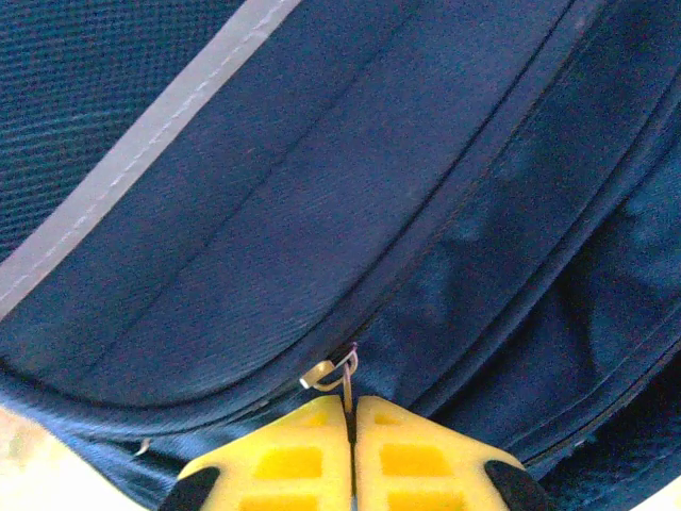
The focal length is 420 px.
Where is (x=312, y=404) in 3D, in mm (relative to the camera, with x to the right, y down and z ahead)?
(-7, 31, 87)

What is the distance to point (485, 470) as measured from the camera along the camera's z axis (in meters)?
0.06

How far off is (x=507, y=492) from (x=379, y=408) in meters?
0.03

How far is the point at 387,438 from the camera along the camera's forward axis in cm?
7.1

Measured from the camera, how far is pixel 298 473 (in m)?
0.06

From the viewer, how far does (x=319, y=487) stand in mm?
58

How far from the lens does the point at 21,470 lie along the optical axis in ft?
0.62

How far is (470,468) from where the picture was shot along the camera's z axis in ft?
0.20

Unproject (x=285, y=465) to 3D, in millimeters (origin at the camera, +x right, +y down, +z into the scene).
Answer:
(-9, 34, 66)

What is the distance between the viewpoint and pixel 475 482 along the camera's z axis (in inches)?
2.28

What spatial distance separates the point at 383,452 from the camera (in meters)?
0.07

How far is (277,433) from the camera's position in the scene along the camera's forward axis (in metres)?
0.07

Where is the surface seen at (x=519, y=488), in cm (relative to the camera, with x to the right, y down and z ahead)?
(2.4, 3.2, 5.6)
